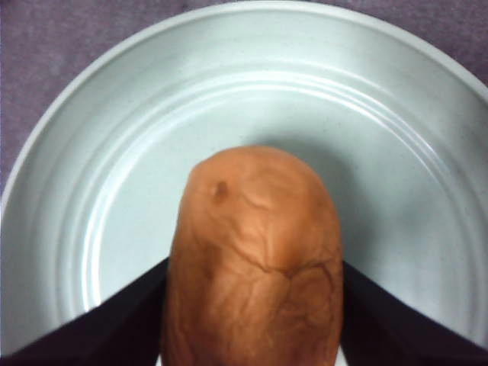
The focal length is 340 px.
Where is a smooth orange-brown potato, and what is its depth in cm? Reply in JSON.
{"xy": [255, 286], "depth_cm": 7.9}
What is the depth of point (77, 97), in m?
0.130
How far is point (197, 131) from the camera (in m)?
0.138
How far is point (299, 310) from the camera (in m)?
0.081
